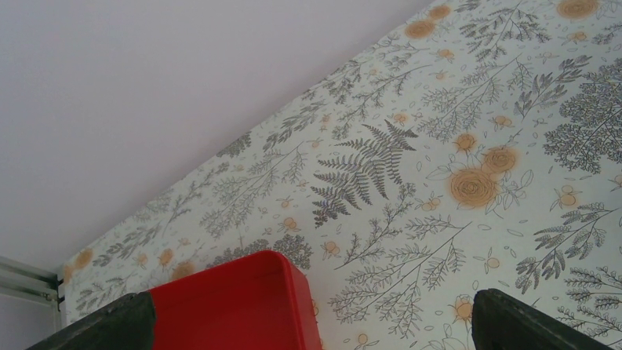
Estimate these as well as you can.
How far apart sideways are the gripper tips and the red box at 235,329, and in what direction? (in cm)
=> Left by 7.3 centimetres
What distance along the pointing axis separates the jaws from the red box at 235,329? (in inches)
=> Approximately 6.9 inches
